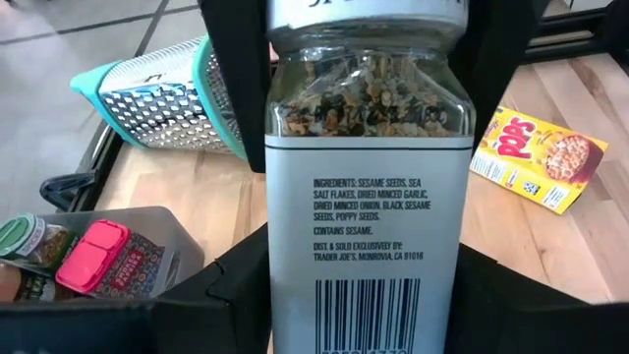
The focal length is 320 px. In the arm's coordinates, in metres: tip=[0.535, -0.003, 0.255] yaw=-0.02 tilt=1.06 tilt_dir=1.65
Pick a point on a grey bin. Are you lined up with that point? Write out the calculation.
Grey bin: pixel (151, 220)
Where the gripper would land if lowered straight down: (346, 235)
Gap right in the picture ≈ -0.205 m
Gap up in the picture ≈ 0.117 m
Picture right, in the arm's axes = (cos(yaw), sin(yaw)) = (cos(-0.02), sin(-0.02)) = (1.000, -0.020)
Picture up, in the arm's axes = (-sin(yaw), cos(yaw)) = (0.020, 1.000)
Move = gap right × picture right + gap up × picture up = -0.205 × (1.000, -0.020) + 0.117 × (0.020, 1.000) = (-0.203, 0.121) m
New position = tip + move = (0.535, -0.003) + (-0.203, 0.121) = (0.332, 0.118) m
Length of the move = √((-0.203)² + 0.121²) = 0.236 m
Lined up (within 0.02 m)? 0.236 ≥ 0.02, so no
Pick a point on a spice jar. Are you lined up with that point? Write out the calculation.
Spice jar: pixel (37, 242)
Where the gripper would land if lowered straight down: (346, 235)
Gap right in the picture ≈ -0.296 m
Gap up in the picture ≈ 0.087 m (measured in the arm's xy plane; from this camera angle, the point appears below the landing spot)
Picture right, in the arm's axes = (cos(yaw), sin(yaw)) = (cos(-0.02), sin(-0.02)) = (1.000, -0.020)
Picture up, in the arm's axes = (-sin(yaw), cos(yaw)) = (0.020, 1.000)
Move = gap right × picture right + gap up × picture up = -0.296 × (1.000, -0.020) + 0.087 × (0.020, 1.000) = (-0.294, 0.093) m
New position = tip + move = (0.535, -0.003) + (-0.294, 0.093) = (0.241, 0.090) m
Length of the move = √((-0.294)² + 0.093²) = 0.308 m
Lined up (within 0.02 m)? 0.308 ≥ 0.02, so no
